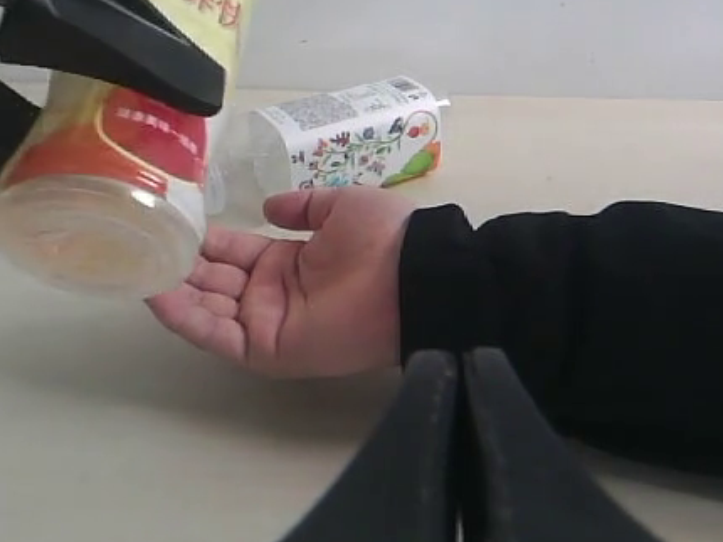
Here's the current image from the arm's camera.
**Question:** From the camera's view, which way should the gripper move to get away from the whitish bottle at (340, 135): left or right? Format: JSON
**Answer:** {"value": "right"}

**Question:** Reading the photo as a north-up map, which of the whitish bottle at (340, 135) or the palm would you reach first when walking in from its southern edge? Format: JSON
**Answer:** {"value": "the palm"}

